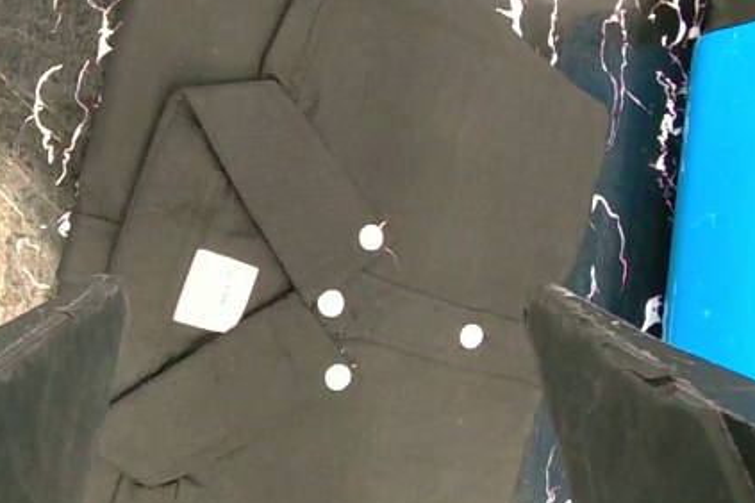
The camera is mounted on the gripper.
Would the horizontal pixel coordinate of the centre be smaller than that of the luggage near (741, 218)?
yes

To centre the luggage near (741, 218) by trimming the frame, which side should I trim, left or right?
left

